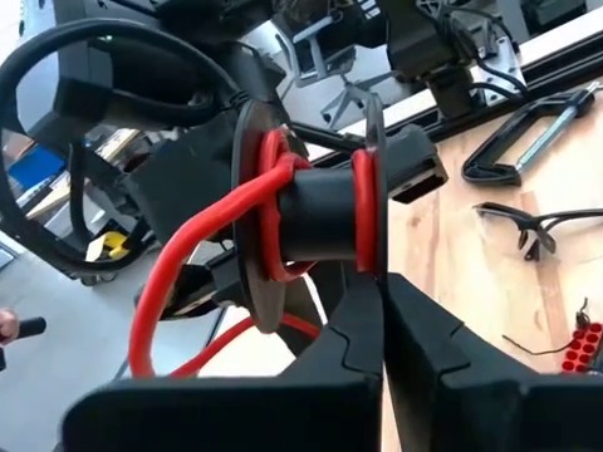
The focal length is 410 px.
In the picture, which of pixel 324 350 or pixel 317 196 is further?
pixel 317 196

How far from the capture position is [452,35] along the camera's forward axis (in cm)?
47.0

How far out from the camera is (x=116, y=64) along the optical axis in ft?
0.62

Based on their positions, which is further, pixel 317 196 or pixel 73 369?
pixel 73 369

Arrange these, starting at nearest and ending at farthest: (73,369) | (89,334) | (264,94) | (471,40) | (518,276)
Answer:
(264,94) → (518,276) → (471,40) → (73,369) → (89,334)

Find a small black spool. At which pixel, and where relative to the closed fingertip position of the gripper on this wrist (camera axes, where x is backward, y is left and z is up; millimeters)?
(315, 207), offset (-5, 16, 23)

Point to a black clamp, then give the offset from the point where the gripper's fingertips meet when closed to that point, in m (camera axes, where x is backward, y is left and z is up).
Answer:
(529, 126), offset (-0.352, -0.251, 0.137)

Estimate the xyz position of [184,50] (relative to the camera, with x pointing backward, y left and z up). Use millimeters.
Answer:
(-200, 56, 84)

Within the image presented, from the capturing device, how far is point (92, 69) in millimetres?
181

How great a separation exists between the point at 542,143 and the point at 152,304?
438mm

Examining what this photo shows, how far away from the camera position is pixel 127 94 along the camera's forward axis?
0.644ft

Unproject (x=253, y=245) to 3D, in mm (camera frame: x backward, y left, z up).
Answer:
(-112, 13, -5)

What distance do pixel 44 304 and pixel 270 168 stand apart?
15.525 feet

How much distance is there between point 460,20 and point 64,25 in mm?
504

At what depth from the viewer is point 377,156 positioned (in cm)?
10.8

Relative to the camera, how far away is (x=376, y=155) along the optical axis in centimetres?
11.0

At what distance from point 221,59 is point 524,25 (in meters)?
2.38

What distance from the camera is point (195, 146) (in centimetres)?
16.7

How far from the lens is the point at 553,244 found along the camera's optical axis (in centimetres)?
32.1
